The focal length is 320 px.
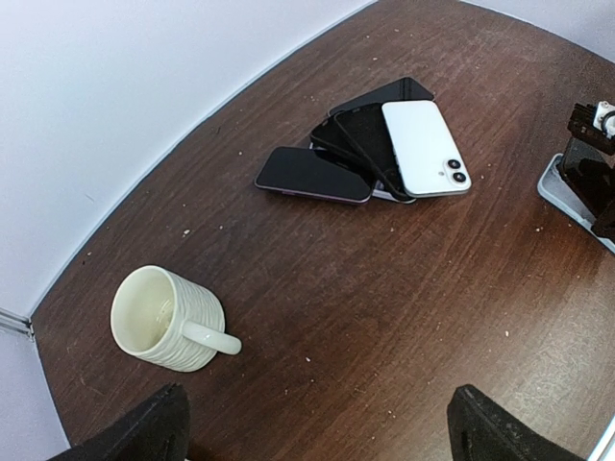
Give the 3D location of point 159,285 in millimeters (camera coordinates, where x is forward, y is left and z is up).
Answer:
(317, 167, -48)

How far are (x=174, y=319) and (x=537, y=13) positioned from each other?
817 millimetres

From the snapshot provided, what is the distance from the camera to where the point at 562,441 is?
200 mm

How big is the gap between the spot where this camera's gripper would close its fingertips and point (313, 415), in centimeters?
21.5

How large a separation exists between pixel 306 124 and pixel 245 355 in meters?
0.322

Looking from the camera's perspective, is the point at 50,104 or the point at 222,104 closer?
the point at 50,104

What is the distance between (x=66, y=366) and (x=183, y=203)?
320 millimetres

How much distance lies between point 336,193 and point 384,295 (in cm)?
12.3

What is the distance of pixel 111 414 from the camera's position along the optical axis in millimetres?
319

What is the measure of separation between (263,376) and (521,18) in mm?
794

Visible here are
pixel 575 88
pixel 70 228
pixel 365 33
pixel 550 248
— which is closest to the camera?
pixel 550 248

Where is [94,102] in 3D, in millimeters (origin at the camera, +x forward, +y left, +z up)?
(386, 341, 213)

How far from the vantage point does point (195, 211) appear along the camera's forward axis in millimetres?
426

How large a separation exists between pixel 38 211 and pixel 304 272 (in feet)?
1.515

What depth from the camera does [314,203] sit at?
382mm

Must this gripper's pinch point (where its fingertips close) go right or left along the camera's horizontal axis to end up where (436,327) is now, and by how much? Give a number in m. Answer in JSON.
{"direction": "right", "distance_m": 0.113}

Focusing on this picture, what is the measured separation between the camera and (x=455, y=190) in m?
0.292

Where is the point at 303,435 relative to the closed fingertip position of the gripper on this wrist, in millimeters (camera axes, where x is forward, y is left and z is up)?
(176, 14, -132)

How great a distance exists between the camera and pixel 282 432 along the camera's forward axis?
0.274m

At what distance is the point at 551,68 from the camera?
1.295ft

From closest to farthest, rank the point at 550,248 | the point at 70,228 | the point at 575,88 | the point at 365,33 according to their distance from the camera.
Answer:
the point at 550,248
the point at 575,88
the point at 70,228
the point at 365,33

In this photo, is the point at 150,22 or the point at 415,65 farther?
the point at 415,65

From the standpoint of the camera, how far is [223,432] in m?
0.285

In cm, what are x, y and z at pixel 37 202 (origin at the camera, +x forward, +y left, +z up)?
(39.4, 45.8, 6.3)

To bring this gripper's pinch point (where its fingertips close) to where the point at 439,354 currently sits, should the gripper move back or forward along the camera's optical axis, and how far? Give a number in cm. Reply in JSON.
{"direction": "forward", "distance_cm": 18.0}

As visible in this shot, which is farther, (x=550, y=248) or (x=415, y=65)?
(x=415, y=65)

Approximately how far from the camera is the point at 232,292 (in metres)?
0.356
